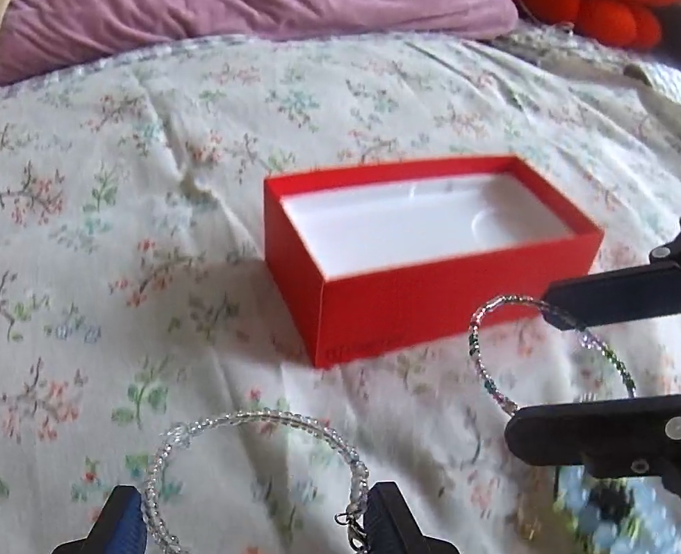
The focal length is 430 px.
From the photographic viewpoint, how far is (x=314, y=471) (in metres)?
0.196

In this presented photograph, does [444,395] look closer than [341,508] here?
No

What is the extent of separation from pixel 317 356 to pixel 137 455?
0.322ft

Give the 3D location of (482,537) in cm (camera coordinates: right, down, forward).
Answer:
(6.3, 10.5, 18.9)

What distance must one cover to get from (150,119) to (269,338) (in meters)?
0.237

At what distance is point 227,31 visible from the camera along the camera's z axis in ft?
1.979

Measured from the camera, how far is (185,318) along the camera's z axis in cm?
25.7

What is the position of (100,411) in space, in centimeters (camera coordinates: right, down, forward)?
(-10.9, 6.0, 21.0)

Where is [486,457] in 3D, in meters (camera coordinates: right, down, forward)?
(0.069, 0.079, 0.217)

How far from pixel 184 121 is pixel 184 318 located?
0.675 feet

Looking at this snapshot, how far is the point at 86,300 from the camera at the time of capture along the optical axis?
26.5 centimetres

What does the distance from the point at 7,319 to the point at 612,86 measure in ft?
2.340

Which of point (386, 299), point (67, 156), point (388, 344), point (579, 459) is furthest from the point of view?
point (67, 156)

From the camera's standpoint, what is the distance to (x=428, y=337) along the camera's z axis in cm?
27.0

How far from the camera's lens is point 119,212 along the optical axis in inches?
13.45

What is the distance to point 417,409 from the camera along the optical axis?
0.234m

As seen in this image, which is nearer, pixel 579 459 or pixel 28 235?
pixel 579 459

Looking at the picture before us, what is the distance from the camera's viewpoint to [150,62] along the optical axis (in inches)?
18.91

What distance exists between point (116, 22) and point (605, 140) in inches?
23.07

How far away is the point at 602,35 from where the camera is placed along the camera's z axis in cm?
81.9

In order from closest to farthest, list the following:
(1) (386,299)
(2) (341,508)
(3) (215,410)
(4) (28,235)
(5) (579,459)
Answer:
(5) (579,459) < (2) (341,508) < (3) (215,410) < (1) (386,299) < (4) (28,235)

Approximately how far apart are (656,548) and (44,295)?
0.356 meters

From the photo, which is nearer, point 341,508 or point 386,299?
point 341,508
